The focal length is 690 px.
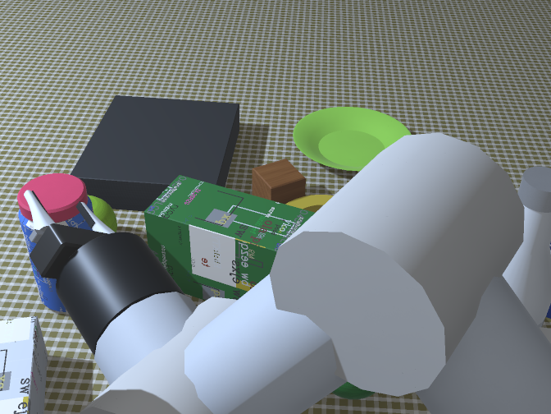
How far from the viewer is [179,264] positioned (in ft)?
2.202

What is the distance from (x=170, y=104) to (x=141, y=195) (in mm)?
175

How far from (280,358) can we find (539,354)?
0.135 metres

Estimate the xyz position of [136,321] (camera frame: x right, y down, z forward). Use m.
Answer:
(-0.089, 0.074, 0.447)

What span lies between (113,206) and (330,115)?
1.066ft

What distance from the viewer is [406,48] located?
1159 mm

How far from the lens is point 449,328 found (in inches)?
12.41

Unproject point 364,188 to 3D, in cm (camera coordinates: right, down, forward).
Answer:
(4.5, -0.9, 35.3)

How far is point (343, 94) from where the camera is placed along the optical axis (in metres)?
1.027

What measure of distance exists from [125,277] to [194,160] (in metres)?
0.350

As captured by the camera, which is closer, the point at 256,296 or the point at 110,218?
the point at 256,296

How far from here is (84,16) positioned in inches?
48.44

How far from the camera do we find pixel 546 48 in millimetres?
1172

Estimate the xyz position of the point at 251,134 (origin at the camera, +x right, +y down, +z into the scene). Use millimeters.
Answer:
(-33, -98, 934)

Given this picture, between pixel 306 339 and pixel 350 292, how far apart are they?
4.8cm

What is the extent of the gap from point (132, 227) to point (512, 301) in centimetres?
50.3

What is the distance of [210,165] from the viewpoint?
0.799 meters

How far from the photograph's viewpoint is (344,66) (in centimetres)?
110.0

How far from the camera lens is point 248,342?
38.3cm
